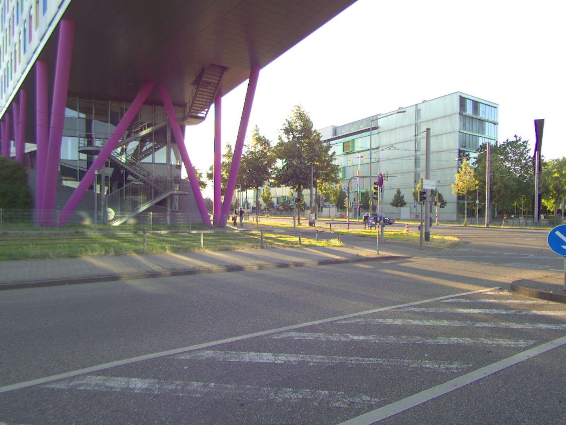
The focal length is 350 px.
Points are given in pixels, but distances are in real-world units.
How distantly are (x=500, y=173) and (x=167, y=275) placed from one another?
67.6 m

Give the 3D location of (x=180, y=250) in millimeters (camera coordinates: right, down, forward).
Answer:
(-3693, 1318, 12454)

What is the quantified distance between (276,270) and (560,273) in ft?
23.4

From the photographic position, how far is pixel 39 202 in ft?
83.7

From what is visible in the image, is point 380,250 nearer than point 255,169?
Yes

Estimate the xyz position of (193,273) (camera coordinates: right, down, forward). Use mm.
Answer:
(-2379, 1543, 9168)

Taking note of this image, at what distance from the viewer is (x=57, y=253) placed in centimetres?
1072

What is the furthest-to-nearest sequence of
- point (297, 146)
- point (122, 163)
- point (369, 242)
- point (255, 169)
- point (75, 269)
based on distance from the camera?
point (255, 169), point (297, 146), point (122, 163), point (369, 242), point (75, 269)

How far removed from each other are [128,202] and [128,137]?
5267 millimetres

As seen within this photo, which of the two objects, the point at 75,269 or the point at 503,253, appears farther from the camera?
the point at 503,253

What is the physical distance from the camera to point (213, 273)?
922cm

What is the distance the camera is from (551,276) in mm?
8086

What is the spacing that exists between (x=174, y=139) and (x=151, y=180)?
439 centimetres

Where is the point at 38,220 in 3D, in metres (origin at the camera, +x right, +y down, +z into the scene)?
(-17.18, 0.56, 24.29)

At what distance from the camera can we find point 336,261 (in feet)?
38.5

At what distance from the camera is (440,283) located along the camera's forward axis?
797cm

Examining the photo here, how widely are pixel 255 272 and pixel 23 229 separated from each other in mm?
17328

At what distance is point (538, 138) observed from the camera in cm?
6321

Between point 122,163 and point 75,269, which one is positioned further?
point 122,163

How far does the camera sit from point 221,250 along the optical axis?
510 inches

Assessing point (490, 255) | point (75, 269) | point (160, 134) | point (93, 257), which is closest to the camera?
point (75, 269)

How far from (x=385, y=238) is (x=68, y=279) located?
1689 centimetres

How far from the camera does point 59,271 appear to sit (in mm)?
8450
